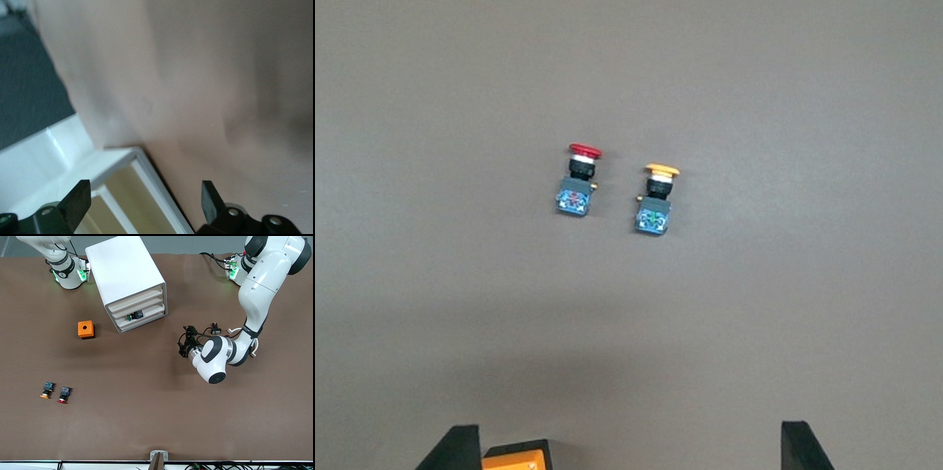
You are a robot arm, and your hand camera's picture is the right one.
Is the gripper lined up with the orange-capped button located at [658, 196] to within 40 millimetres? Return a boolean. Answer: False
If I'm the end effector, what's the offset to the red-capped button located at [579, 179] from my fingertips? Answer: 80 millimetres left, 87 millimetres up and 426 millimetres forward.
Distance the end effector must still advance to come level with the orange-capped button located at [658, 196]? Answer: 430 millimetres.
